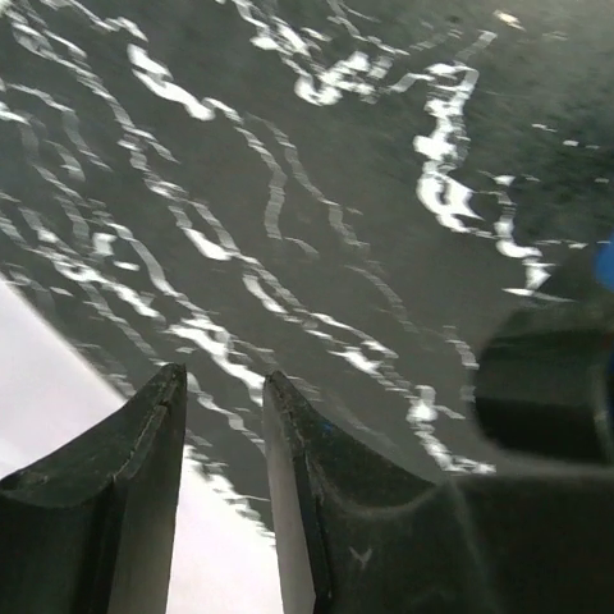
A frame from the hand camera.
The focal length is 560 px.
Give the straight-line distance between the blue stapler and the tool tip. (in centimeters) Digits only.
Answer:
9.1
